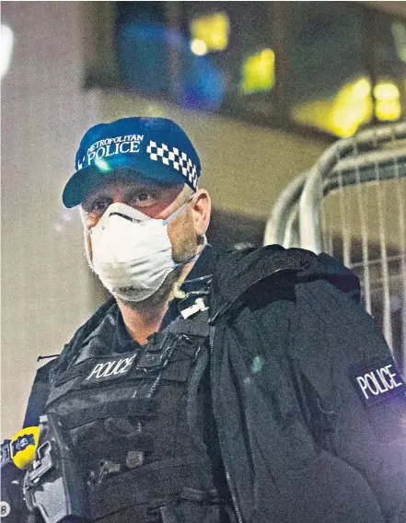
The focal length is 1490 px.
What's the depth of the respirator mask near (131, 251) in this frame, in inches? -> 80 in
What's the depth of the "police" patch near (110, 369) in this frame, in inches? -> 80 in
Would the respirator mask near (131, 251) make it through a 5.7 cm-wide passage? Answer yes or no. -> no
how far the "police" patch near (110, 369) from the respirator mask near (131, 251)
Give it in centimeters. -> 16 cm
